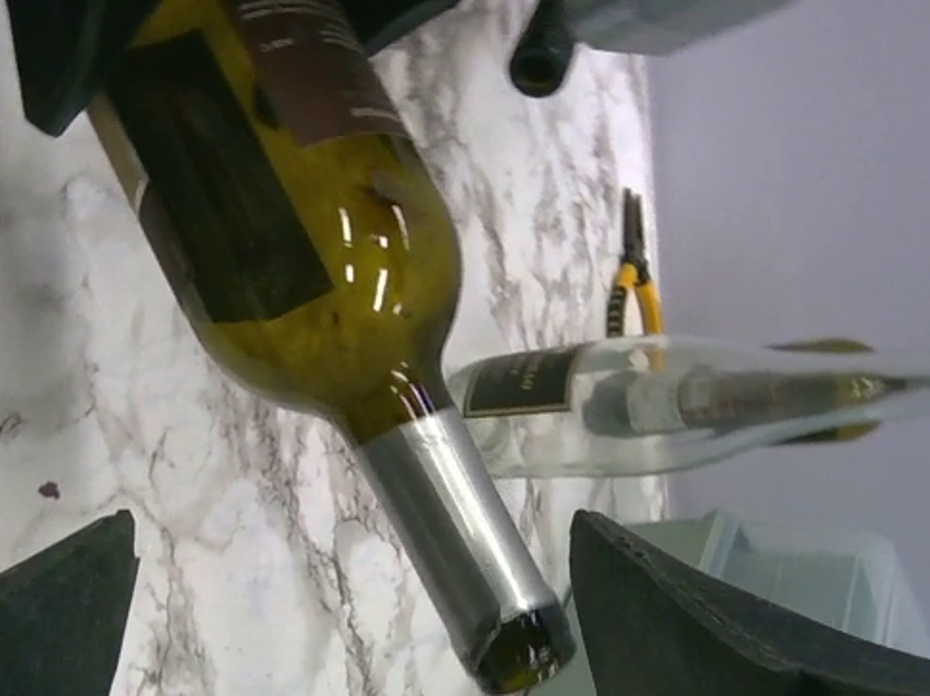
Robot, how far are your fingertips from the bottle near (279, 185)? 3.1 inches
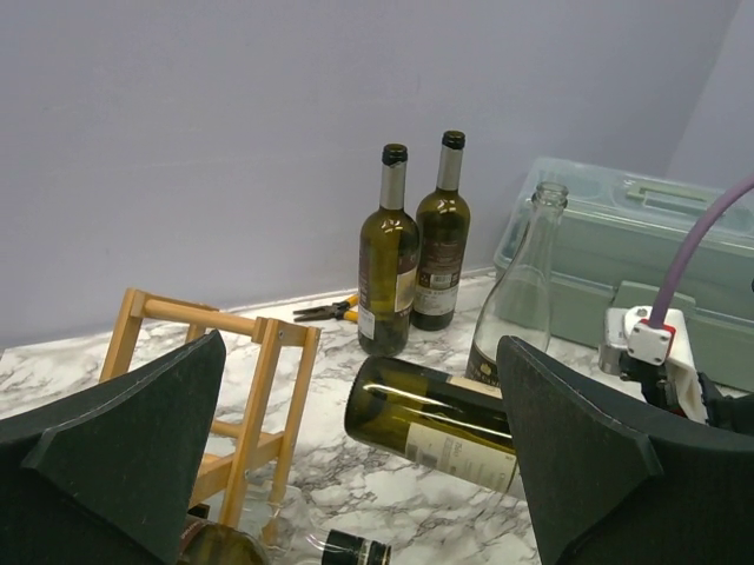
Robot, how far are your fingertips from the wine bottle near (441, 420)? 8.5 inches
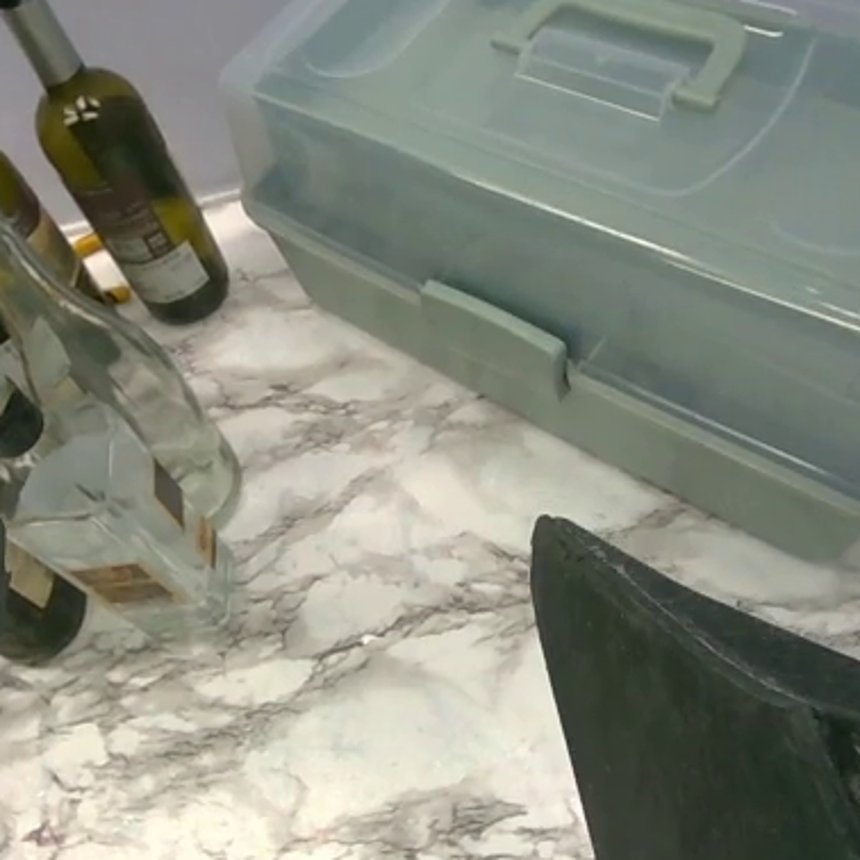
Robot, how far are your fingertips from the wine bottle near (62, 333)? 12.9 inches
